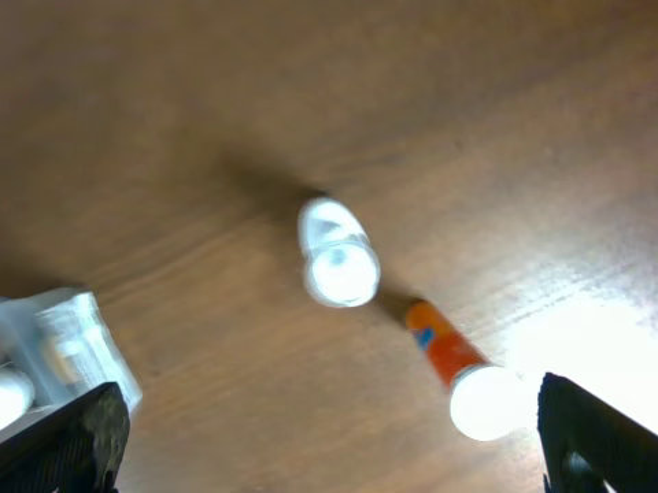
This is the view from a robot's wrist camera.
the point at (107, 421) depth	7.5 cm
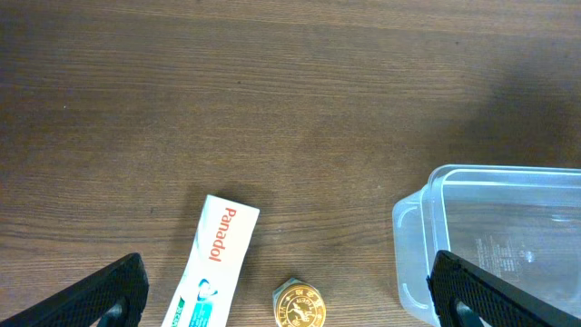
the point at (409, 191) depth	32.3 cm
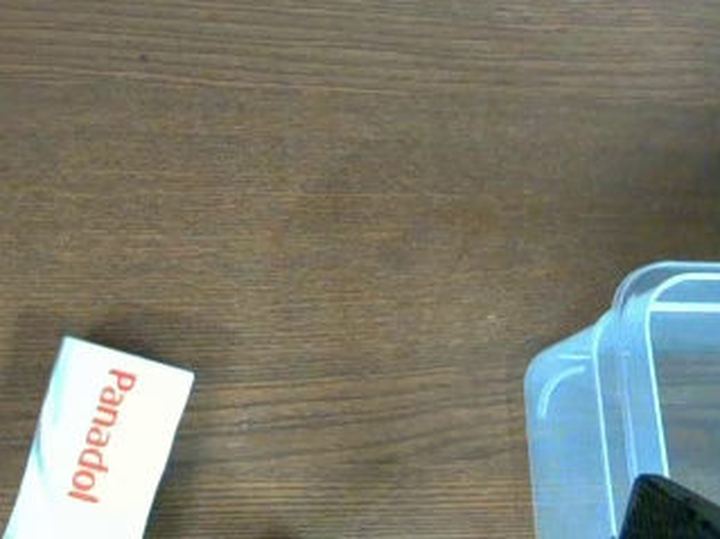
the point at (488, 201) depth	34.7 cm
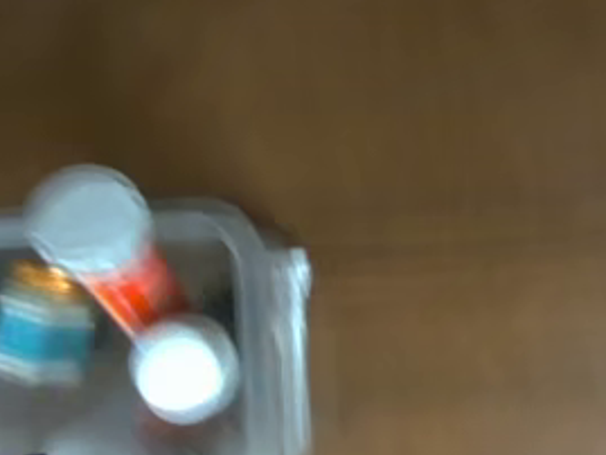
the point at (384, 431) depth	34.6 cm
